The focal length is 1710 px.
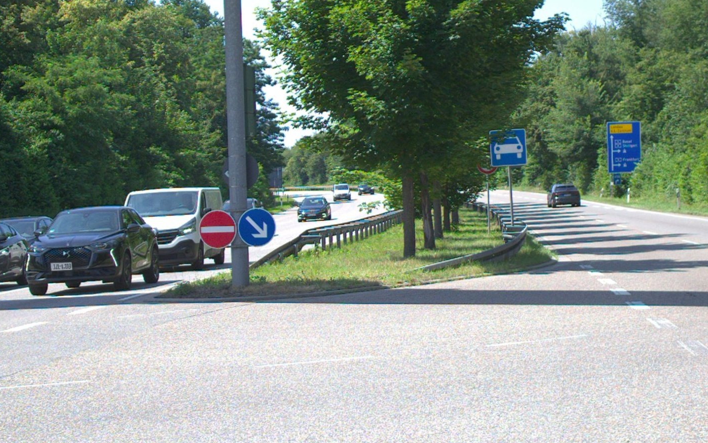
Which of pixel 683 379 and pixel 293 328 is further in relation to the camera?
pixel 293 328

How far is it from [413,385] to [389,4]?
61.7ft

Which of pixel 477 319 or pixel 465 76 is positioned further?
pixel 465 76

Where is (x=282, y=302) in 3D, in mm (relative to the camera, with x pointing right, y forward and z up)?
(-1009, 24395, -1143)

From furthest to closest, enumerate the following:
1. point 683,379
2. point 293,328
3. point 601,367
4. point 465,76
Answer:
point 465,76
point 293,328
point 601,367
point 683,379

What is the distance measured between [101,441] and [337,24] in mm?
23050

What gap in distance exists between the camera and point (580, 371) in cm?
1463

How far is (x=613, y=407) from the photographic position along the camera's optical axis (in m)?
12.2

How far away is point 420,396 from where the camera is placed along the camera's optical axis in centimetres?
1299

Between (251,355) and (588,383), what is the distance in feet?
12.7

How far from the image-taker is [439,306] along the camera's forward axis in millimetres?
23244

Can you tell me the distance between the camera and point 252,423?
11.6 m

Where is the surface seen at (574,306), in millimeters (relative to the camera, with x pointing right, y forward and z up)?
(2911, 22675, -1117)

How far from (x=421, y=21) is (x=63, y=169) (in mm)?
47439

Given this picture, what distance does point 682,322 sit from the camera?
19651mm

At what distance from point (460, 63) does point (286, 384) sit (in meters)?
20.1

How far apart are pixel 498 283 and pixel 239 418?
17.0 m

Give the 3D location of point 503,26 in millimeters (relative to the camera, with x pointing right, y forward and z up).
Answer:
(3132, 36004, 4069)

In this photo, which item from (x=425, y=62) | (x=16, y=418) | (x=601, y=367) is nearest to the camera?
(x=16, y=418)

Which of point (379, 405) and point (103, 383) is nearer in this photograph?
point (379, 405)

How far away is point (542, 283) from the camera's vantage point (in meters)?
28.2

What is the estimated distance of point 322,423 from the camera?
455 inches

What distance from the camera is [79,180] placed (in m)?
78.7
